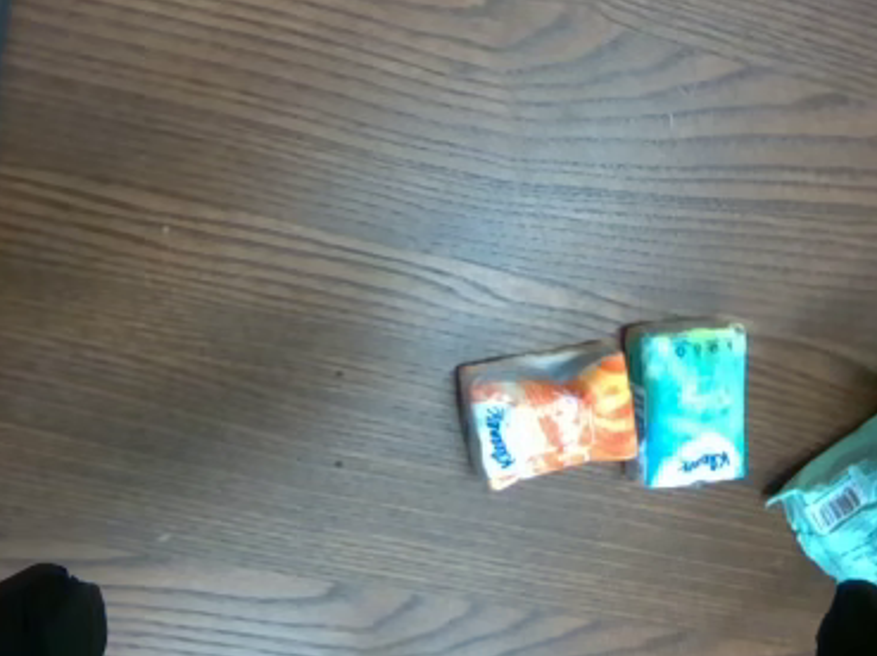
Measured across, the small orange packet comes to 7.4 centimeters.
From the lens, the small orange packet is about 34.1 centimeters away.
